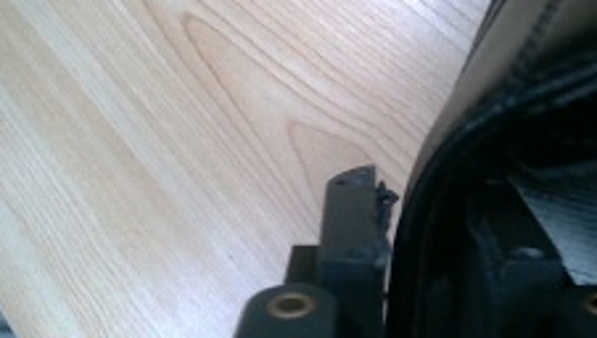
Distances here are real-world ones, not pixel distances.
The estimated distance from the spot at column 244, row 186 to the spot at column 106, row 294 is 6.3 cm.
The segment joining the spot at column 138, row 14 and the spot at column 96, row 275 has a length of 9.4 cm.
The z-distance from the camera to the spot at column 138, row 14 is 21.8 cm.
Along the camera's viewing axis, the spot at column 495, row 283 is 7.3 cm out.
